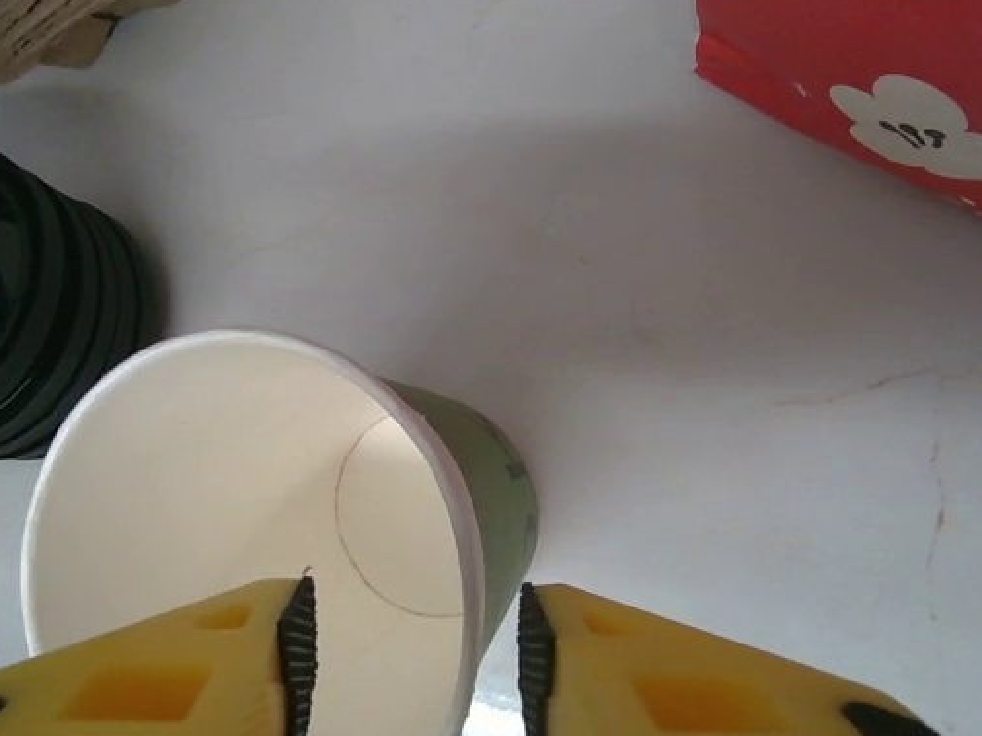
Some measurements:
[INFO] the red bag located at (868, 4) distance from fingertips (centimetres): 11.4
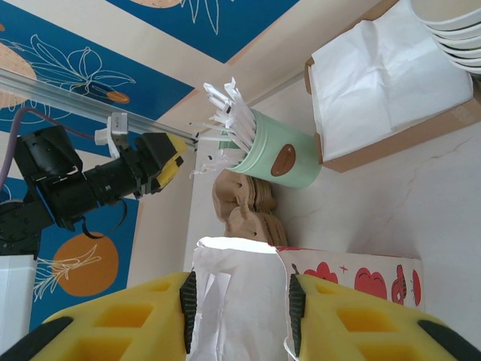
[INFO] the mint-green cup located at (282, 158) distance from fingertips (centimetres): 39.1
